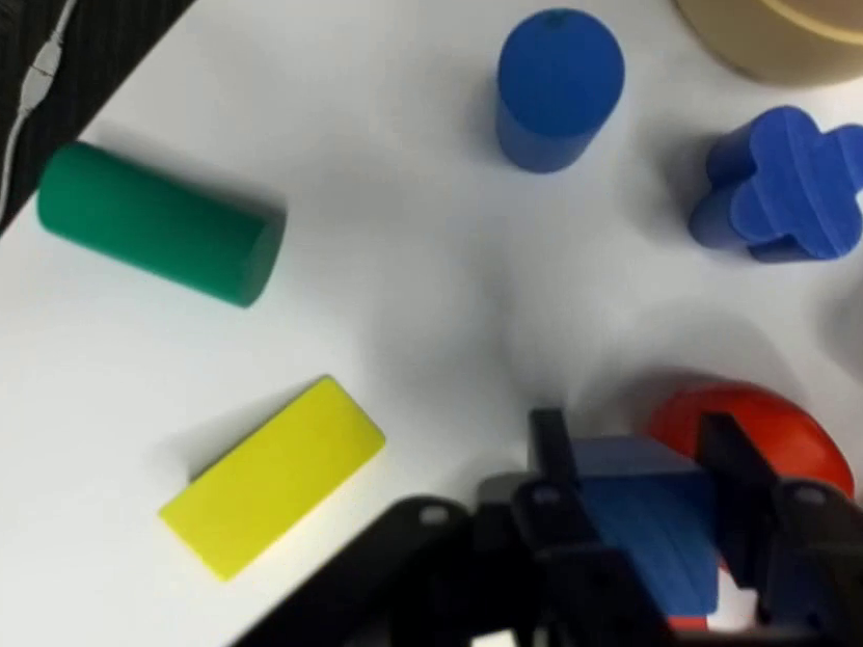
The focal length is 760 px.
the blue flower-shaped block physical width ... 47 millimetres
less depth (the blue cylinder at 560,87 vs the green cylinder at 157,222) ... The blue cylinder
spatial distance the green cylinder at 157,222 to the blue cylinder at 560,87 ... 122 millimetres
camera depth of the blue flower-shaped block ... 199 millimetres
